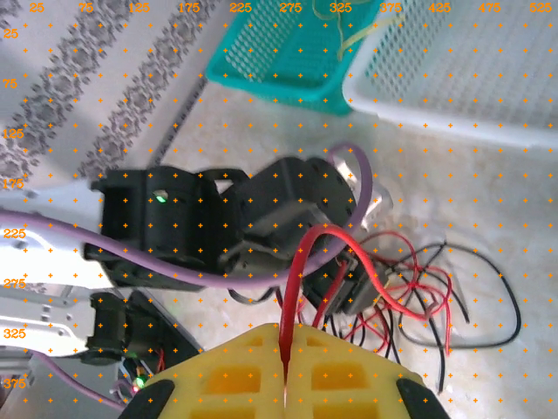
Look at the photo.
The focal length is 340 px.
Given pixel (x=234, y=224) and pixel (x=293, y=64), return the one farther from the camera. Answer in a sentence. It's pixel (x=293, y=64).
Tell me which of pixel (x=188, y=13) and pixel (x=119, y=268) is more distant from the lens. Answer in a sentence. Pixel (x=188, y=13) lies farther out.
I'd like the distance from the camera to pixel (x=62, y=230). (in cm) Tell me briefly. Approximately 20.0 cm.
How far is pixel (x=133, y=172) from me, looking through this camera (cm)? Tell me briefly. 23.6 cm or so.
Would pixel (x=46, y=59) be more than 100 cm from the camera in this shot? No
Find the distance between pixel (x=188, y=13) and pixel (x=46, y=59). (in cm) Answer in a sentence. I get 30.2 cm.
